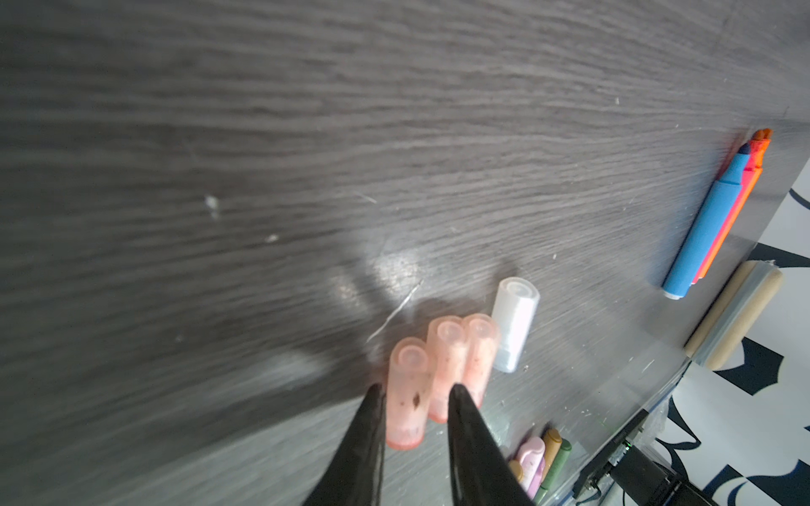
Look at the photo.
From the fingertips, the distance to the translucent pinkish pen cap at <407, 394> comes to 0.2 inches.
